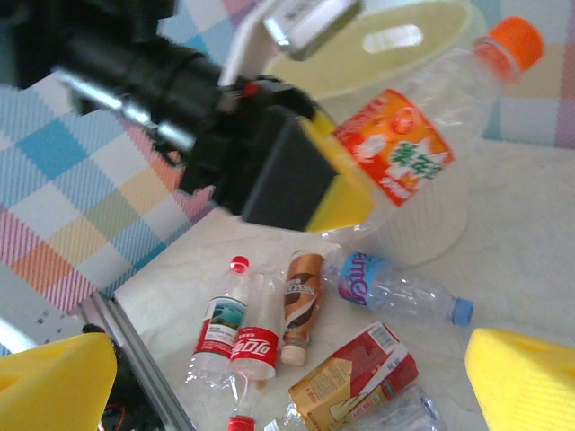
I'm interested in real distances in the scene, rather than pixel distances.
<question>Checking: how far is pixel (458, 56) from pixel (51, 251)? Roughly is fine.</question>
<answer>~791 millimetres</answer>
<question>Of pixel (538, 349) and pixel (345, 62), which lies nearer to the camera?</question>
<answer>pixel (538, 349)</answer>
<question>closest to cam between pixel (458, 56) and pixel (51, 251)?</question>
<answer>pixel (458, 56)</answer>
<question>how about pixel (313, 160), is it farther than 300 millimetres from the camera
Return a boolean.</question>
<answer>false</answer>
